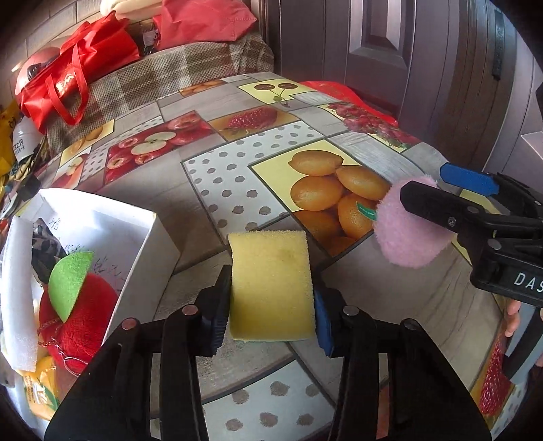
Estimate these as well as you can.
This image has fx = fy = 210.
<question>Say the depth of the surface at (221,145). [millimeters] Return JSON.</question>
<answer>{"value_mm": 220}</answer>
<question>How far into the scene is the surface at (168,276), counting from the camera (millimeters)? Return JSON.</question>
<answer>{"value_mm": 124}</answer>
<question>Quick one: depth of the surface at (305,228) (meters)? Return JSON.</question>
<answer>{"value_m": 0.151}</answer>
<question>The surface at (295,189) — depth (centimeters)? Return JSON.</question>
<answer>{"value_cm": 17.4}</answer>
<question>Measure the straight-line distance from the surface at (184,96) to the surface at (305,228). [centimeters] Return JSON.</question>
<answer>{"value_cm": 38.4}</answer>
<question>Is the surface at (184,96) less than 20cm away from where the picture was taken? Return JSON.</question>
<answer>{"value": false}</answer>
